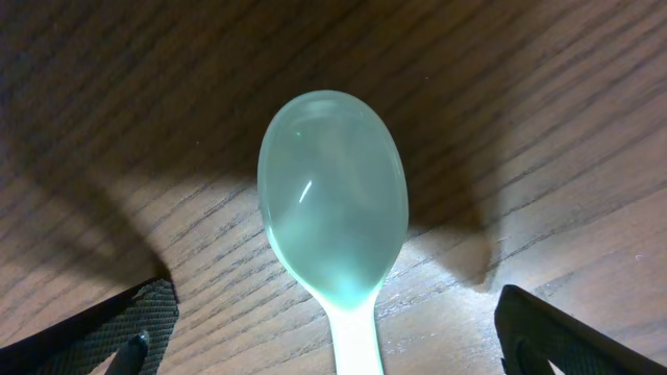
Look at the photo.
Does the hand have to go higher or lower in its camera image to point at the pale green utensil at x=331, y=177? up
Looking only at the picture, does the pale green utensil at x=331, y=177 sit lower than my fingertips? no
